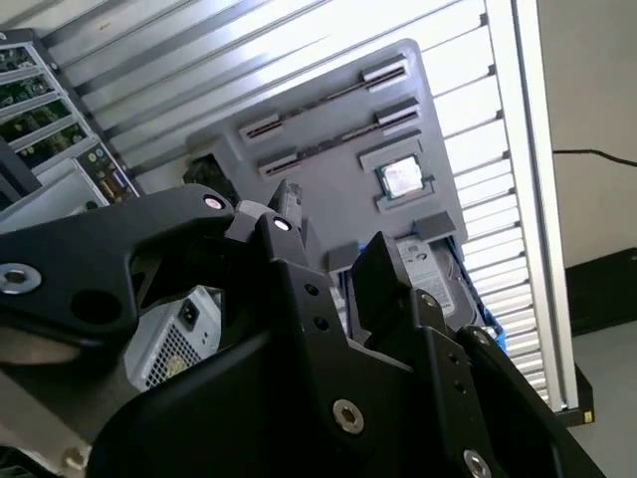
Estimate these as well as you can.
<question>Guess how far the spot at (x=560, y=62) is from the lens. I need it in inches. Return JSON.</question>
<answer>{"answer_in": 41}</answer>
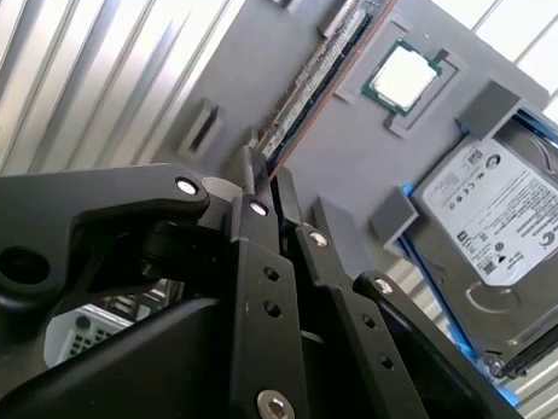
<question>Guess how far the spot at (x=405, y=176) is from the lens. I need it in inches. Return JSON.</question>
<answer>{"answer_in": 14}</answer>
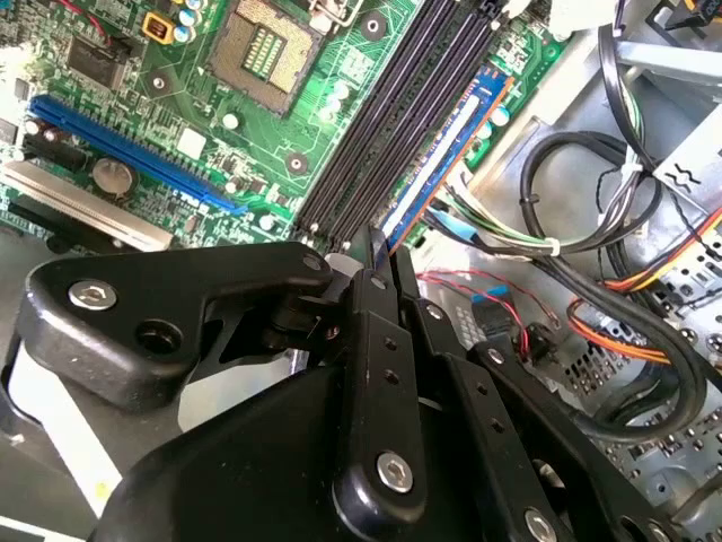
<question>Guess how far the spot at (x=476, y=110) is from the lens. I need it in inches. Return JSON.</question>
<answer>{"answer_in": 8}</answer>
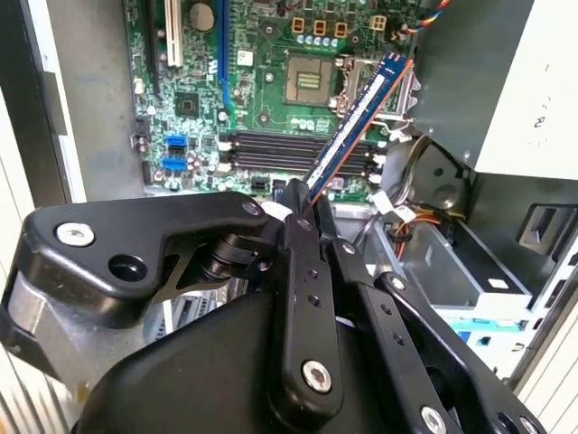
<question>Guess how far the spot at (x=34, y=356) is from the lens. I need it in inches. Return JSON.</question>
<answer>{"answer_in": 3}</answer>
